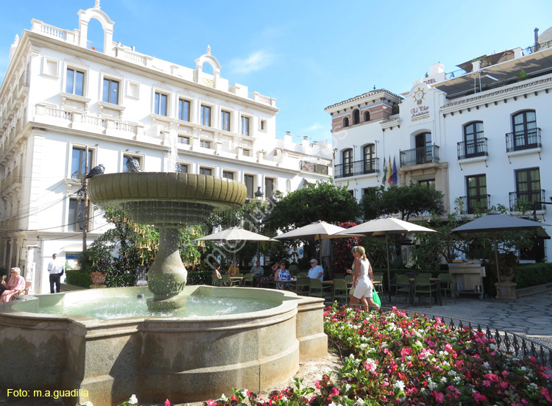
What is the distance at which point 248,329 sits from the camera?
423 centimetres

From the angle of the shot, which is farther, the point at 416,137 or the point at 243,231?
the point at 416,137

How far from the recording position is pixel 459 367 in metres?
4.38

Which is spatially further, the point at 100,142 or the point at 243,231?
the point at 100,142

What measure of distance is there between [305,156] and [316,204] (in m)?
25.1

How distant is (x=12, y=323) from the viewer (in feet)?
13.9

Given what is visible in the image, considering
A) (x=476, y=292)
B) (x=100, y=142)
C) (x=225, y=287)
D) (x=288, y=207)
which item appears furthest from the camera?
(x=100, y=142)

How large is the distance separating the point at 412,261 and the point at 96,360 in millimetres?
12591

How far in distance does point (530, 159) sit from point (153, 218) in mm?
23106

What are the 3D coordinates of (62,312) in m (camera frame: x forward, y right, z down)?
(5.96, -3.24, 1.65)

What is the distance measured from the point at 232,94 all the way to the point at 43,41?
48.2 ft

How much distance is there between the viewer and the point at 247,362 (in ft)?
13.9

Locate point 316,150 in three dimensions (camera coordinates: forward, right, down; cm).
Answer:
(4862, 504, -649)

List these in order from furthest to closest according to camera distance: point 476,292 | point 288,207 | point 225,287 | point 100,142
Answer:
point 100,142 → point 288,207 → point 476,292 → point 225,287

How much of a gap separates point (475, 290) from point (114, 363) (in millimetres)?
11679

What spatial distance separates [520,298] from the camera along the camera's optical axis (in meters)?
12.4

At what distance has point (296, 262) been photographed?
21.2 m

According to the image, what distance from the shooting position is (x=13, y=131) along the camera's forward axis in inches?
1099

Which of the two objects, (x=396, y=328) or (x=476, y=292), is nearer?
(x=396, y=328)

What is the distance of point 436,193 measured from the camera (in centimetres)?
2350

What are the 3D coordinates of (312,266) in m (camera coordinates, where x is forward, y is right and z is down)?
(11.79, 1.09, 1.90)

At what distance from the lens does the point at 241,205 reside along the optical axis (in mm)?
6234

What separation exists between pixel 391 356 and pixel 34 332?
410 cm
